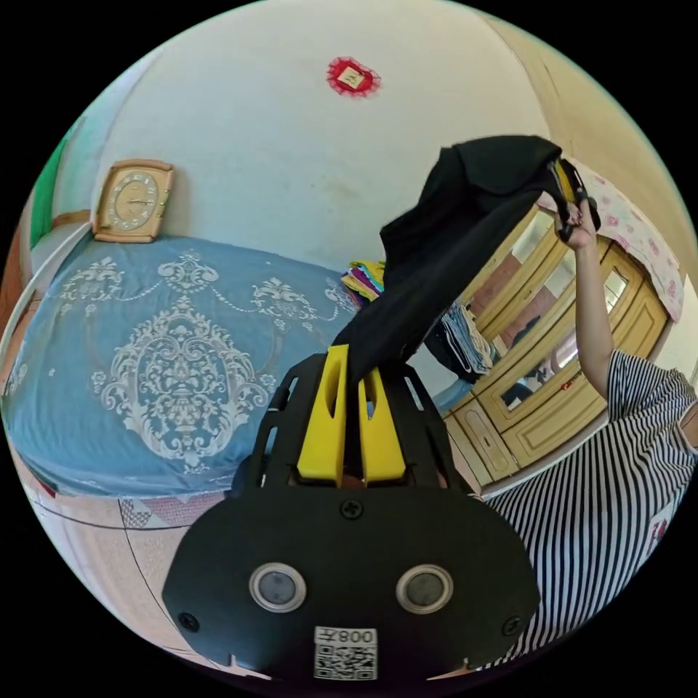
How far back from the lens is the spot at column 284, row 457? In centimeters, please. ~6.4 cm
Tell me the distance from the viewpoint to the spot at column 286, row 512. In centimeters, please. ~4.5 cm
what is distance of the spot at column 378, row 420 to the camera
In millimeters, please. ~79 mm
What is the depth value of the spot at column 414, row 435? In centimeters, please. ~7.3 cm
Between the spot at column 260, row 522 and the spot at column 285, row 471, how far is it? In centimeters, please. ~2.0 cm
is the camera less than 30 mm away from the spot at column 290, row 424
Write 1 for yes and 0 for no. 0
